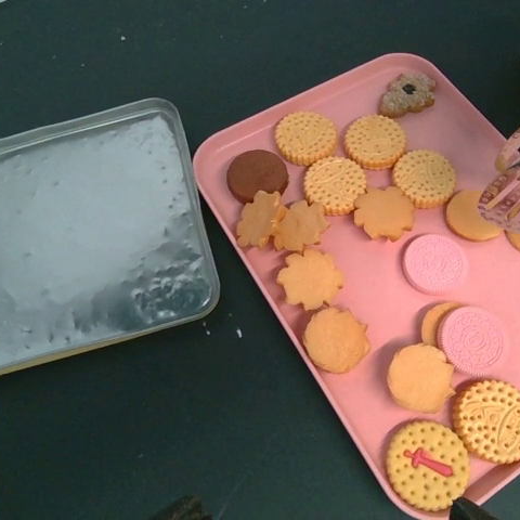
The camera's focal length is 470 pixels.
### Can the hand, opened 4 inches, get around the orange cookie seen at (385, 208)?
Yes

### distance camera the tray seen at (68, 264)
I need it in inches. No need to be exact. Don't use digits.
Thirteen inches

